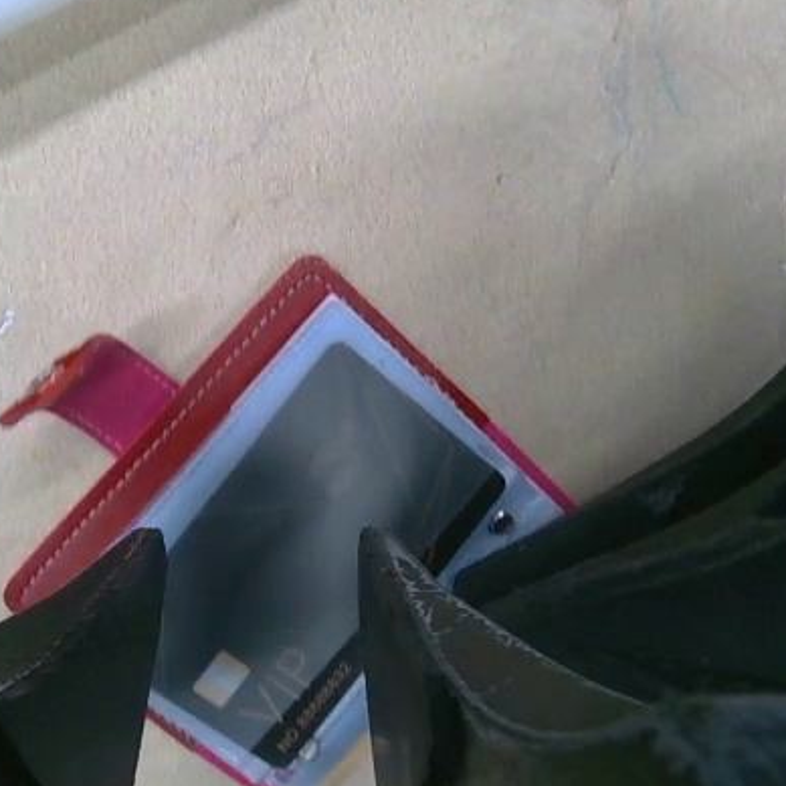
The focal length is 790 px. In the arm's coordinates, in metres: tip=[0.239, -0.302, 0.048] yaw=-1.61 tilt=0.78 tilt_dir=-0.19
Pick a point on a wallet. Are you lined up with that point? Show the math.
Wallet: at (318, 431)
Going straight down, the gripper lands at: (247, 518)
Error right in the picture ≈ 0.015 m
Error up in the picture ≈ 0.020 m
Picture right, in the arm's axes = (cos(yaw), sin(yaw)) = (cos(-1.61), sin(-1.61)) = (-0.039, -0.999)
Picture up, in the arm's axes = (-sin(yaw), cos(yaw)) = (0.999, -0.039)
Move = error right * picture right + error up * picture up = 0.015 * (-0.039, -0.999) + 0.020 * (0.999, -0.039) = (0.019, -0.016) m
Goal = tip + move = (0.239, -0.302) + (0.019, -0.016) = (0.258, -0.318) m
Length of the move = sqrt(0.019^2 + (-0.016)^2) = 0.025 m
Lined up (within 0.02 m)? 0.025 >= 0.02, so no
